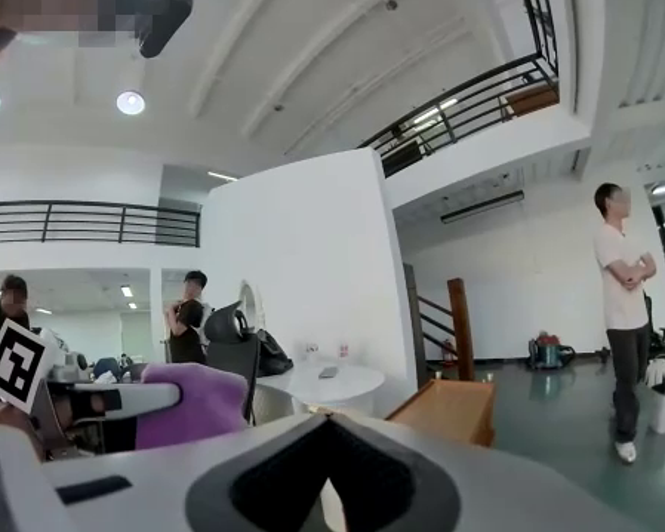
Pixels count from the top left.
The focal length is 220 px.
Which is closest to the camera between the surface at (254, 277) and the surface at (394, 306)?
surface at (394, 306)
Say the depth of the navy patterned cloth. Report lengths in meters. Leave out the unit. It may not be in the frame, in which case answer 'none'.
none
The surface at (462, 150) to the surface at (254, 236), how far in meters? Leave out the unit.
2.30
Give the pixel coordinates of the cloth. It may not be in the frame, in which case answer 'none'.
(199, 400)
